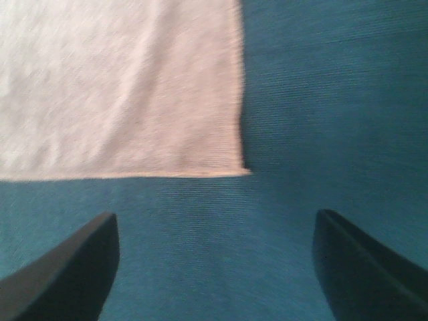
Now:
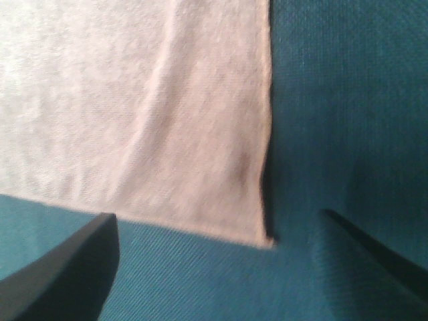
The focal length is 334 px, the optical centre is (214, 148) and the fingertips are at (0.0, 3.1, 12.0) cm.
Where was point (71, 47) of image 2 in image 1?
[50, 27]
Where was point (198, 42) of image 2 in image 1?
[178, 19]
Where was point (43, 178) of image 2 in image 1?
[9, 154]
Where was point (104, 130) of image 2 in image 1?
[85, 99]
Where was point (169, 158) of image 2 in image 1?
[153, 116]
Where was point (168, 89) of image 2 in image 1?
[152, 57]
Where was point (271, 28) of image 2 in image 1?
[243, 6]
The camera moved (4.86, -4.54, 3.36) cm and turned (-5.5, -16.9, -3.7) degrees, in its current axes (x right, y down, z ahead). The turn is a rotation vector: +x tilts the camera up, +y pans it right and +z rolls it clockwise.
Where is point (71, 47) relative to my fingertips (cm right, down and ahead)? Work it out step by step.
Match in image 1: (50, 27)
Lens distortion: small
Without the rotation = (50, 27) rotated by (5.5, 16.9, 3.7) degrees = (164, -5)
Disparity in x = 164 - 71 = 93 px
Pixels from centre = 164 - 214 = -50 px
Depth = (focal length * move right - pixels from centre * move ahead) / disparity = (334 * 4.86 - (-50) * 3.36) / 93 = (1623.24 - (-168)) / 93 = 1791.24 / 93 = 19.3 cm
Right of the camera = (x - centre x) * depth / focal length = (71 - 214) * 19.3 / 334 = -8.3 cm
Down from the camera = (y - centre y) * depth / focal length = (47 - 148) * 19.3 / 334 = -5.8 cm
Offset = (right, down, depth) - fingertips = (-8.3, -5.8, 19.3) - (0.0, 3.1, 12.0) = (-8.3, -8.9, 7.3) cm
If I closed now, would that point be between the fingertips? no
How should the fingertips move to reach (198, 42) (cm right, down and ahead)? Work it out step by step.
Match in image 1: (178, 19)
Lens distortion: small
Without the rotation = (178, 19) rotated by (5.5, 16.9, 3.7) degrees = (288, -21)
Disparity in x = 288 - 198 = 90 px
Pixels from centre = 288 - 214 = 74 px
Depth = (focal length * move right - pixels from centre * move ahead) / disparity = (334 * 4.86 - 74 * 3.36) / 90 = (1623.24 - 248.64) / 90 = 1374.6 / 90 = 15.3 cm
Right of the camera = (x - centre x) * depth / focal length = (198 - 214) * 15.3 / 334 = -0.7 cm
Down from the camera = (y - centre y) * depth / focal length = (42 - 148) * 15.3 / 334 = -4.9 cm
Offset = (right, down, depth) - fingertips = (-0.7, -4.9, 15.3) - (0.0, 3.1, 12.0) = (-0.7, -8.0, 3.3) cm
If I closed now, would that point be between the fingertips? no
